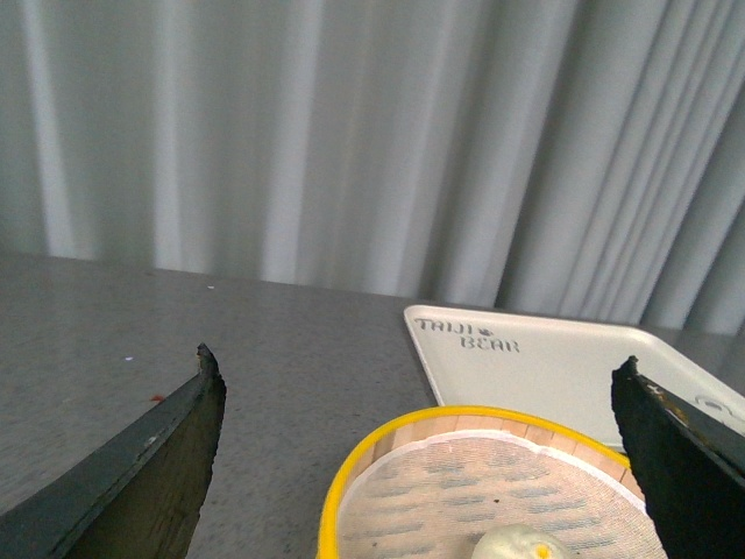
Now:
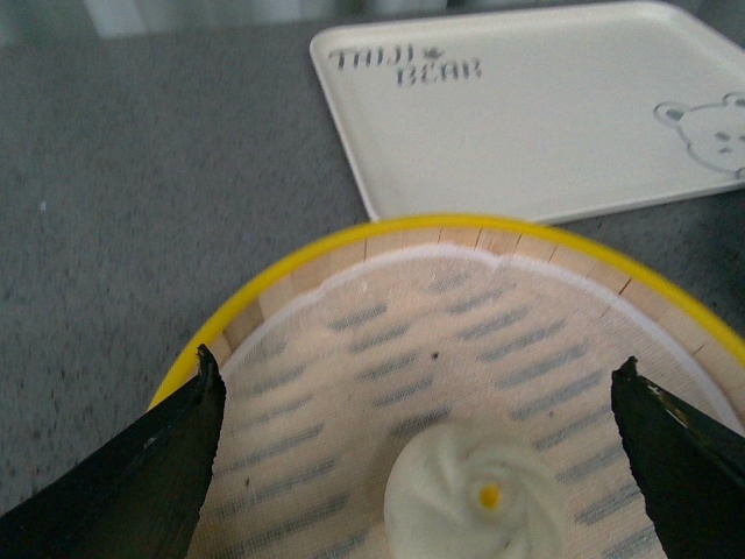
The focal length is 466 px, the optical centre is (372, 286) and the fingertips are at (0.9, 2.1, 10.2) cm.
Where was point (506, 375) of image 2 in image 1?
[545, 523]
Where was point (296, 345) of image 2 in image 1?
[405, 474]
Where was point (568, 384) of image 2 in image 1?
[589, 539]
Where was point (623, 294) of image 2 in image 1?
[622, 481]
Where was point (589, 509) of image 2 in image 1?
out of view
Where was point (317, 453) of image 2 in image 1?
[420, 539]
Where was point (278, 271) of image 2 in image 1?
[406, 420]
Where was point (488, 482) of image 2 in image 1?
[541, 547]
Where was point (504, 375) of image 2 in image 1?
[544, 523]
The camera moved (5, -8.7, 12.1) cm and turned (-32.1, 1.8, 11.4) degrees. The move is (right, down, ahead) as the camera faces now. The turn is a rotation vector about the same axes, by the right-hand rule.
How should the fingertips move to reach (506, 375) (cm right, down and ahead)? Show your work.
Match in image 1: (545, 523)
Lens distortion: small
With the camera's turn undone = (545, 523) rotated by (32.1, -1.8, -11.4) degrees = (528, 212)
Shift in y = 212 - 375 = -163 px
Pixels from centre = 212 - 286 = -74 px
Depth = (focal length * move down - pixels from centre * move ahead) / shift = (466 * (-8.7) - (-74) * 12.1) / (-163) = (-4054.2 - (-895.4)) / (-163) = -3158.8 / (-163) = 19.4 cm
Right of the camera = (x - centre x) * depth / focal length = (506 - 372) * 19.4 / 466 = 5.6 cm
Down from the camera = (y - centre y) * depth / focal length = (375 - 286) * 19.4 / 466 = 3.7 cm
From the fingertips = (right, down, depth) - fingertips = (5.6, 3.7, 19.4) - (0.9, 2.1, 10.2) = (4.7, 1.6, 9.2) cm
Is that point where the fingertips would close? no
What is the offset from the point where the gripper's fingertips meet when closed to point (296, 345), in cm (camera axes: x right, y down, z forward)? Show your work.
Match in image 1: (405, 474)
Lens distortion: small
With the camera's turn undone = (405, 474) rotated by (32.1, -1.8, -11.4) degrees = (397, 196)
Shift in y = 196 - 345 = -149 px
Pixels from centre = 196 - 286 = -90 px
Depth = (focal length * move down - pixels from centre * move ahead) / shift = (466 * (-8.7) - (-90) * 12.1) / (-149) = (-4054.2 - (-1089)) / (-149) = -2965.2 / (-149) = 19.9 cm
Right of the camera = (x - centre x) * depth / focal length = (296 - 372) * 19.9 / 466 = -3.2 cm
Down from the camera = (y - centre y) * depth / focal length = (345 - 286) * 19.9 / 466 = 2.5 cm
From the fingertips = (right, down, depth) - fingertips = (-3.2, 2.5, 19.9) - (0.9, 2.1, 10.2) = (-4.1, 0.4, 9.7) cm
Is that point where the fingertips would close? no
